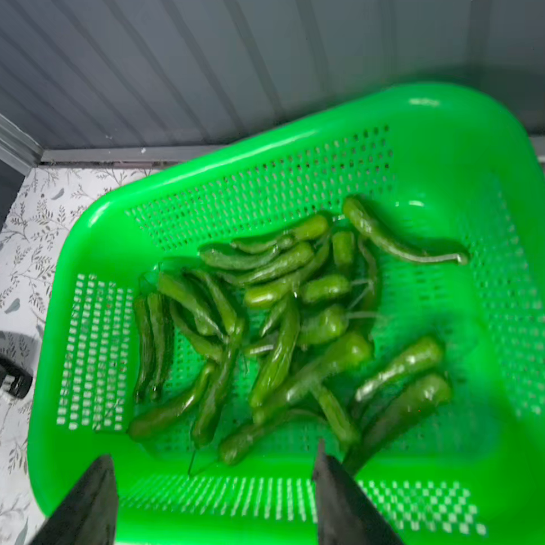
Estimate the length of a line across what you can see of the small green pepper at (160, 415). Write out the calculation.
Physical span ~ 9.4 cm
Edge pixels: (131, 438), (211, 375)
Span in the image = sqrt((211 - 131)**2 + (438 - 375)**2) = 102 px
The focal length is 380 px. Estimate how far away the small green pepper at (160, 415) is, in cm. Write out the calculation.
Distance from the camera = focal length * physical span / span in the image = 380 * 9.4 / 102 = 35.0 cm
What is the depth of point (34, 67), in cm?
45.8
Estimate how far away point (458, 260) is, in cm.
28.3
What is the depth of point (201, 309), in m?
0.357
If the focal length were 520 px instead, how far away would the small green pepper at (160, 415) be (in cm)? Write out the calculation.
Distance from the camera = focal length * physical span / span in the image = 520 * 9.4 / 102 = 47.9 cm
